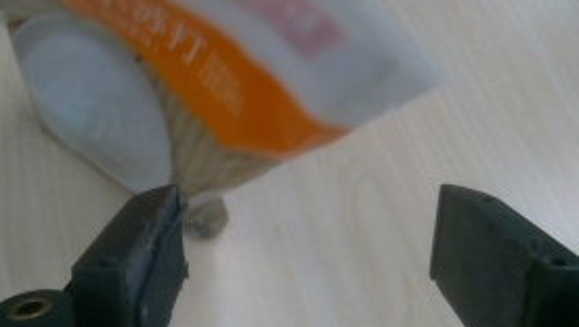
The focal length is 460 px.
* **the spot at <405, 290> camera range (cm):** 27.2
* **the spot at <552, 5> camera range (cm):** 46.9
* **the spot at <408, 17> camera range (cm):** 39.4
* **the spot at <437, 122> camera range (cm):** 34.7
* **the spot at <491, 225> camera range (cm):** 7.9
